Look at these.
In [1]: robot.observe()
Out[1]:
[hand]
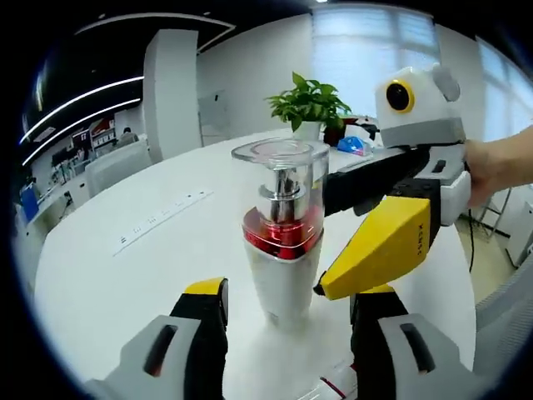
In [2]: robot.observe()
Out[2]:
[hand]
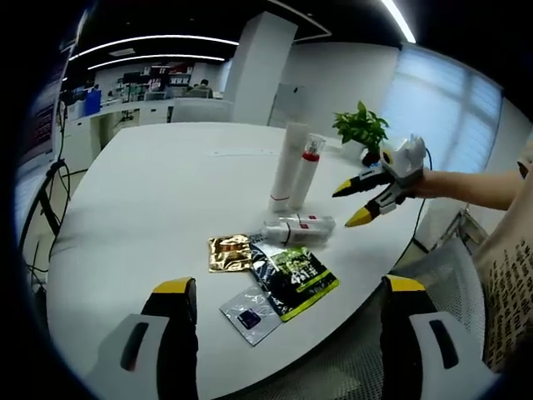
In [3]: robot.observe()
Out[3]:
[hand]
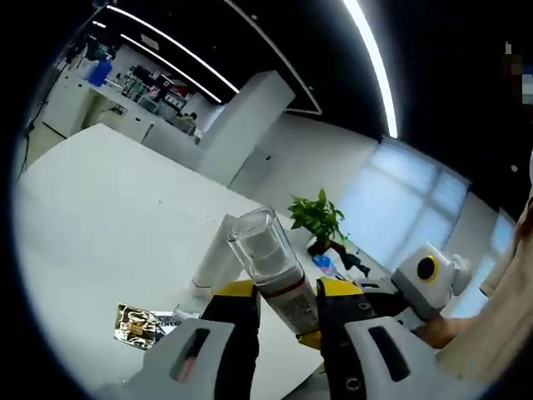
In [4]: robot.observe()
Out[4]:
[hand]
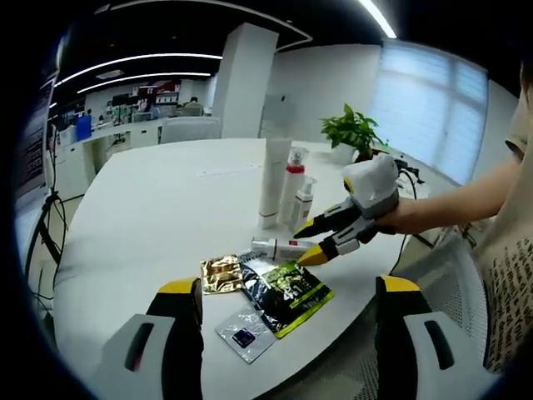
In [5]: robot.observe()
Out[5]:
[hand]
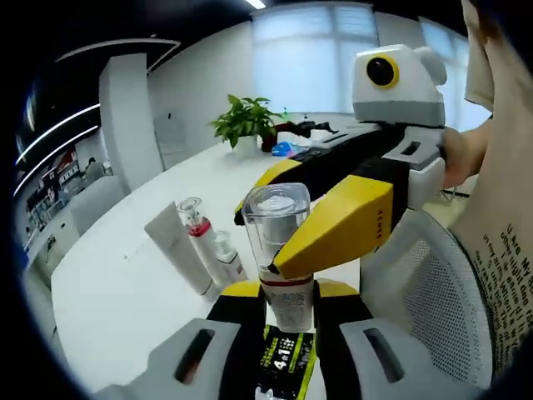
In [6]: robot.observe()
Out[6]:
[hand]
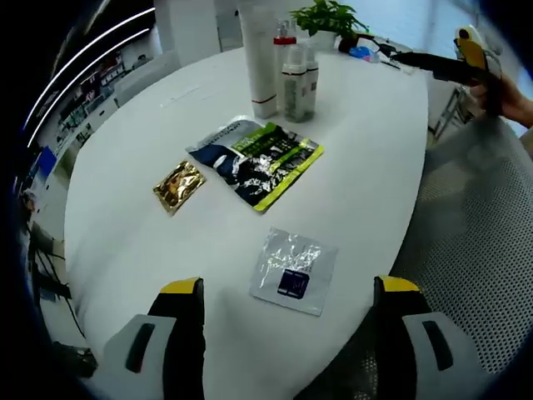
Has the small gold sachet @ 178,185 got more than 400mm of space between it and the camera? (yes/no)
no
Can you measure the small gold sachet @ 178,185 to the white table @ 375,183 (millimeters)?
I'd say 241mm.
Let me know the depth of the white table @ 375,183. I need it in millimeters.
Depth: 186mm.
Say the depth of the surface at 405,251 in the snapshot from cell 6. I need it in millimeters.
The depth is 144mm.
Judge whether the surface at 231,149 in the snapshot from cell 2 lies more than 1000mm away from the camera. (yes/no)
no
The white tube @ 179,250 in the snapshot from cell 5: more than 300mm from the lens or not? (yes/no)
no
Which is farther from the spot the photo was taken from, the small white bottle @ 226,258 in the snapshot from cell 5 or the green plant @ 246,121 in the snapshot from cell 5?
It's the green plant.
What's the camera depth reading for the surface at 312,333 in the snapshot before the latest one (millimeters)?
The depth is 209mm.
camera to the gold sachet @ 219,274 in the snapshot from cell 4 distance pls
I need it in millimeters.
Roughly 239mm from the viewpoint.
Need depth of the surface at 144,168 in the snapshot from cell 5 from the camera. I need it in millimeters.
2072mm from the camera.
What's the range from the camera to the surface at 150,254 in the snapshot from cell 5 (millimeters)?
Around 364mm.
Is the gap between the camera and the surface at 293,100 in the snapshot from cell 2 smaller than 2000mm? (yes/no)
no
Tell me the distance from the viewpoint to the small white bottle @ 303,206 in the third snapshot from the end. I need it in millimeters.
332mm from the camera.
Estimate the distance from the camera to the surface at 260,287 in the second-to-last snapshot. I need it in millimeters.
I'd estimate 93mm.
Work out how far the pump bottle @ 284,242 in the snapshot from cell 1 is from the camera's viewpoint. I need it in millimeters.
I'd say 81mm.
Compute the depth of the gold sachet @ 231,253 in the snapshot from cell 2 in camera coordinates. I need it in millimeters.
It's about 248mm away.
